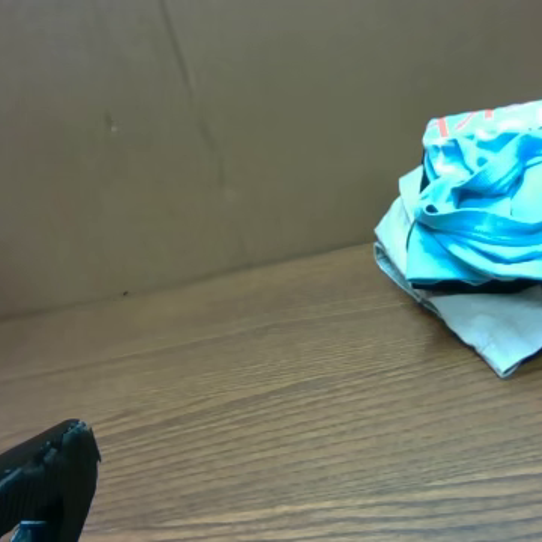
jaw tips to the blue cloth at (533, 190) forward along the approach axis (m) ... 0.26
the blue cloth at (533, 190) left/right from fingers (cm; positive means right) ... +15
